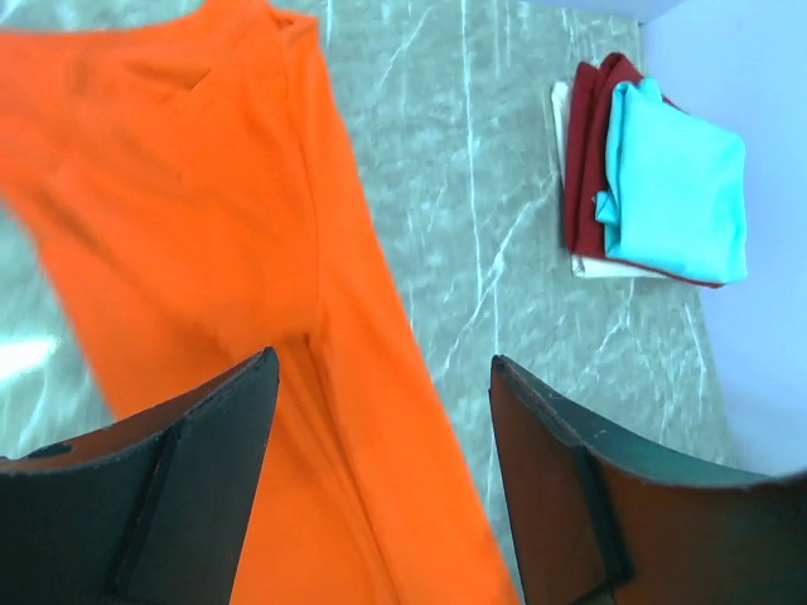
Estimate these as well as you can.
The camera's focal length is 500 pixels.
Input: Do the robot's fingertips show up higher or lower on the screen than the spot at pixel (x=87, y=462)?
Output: Higher.
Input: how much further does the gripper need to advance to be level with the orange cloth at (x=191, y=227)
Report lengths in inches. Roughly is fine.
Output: About 6 inches.
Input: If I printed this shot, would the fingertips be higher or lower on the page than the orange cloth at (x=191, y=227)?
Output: Lower.
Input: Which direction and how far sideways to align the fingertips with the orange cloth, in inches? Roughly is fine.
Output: Left 5 inches.
